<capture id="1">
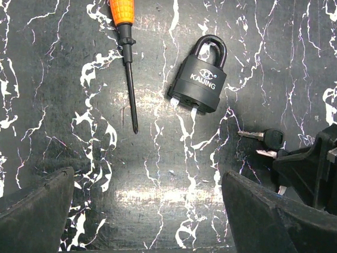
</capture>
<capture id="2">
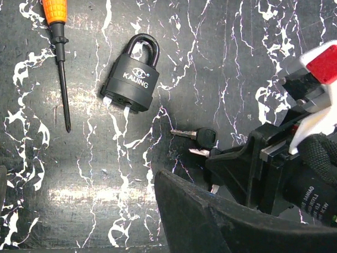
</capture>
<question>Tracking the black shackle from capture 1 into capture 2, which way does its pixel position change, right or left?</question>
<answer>left</answer>
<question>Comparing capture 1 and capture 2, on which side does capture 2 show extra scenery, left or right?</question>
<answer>right</answer>
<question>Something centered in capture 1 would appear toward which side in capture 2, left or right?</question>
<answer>left</answer>
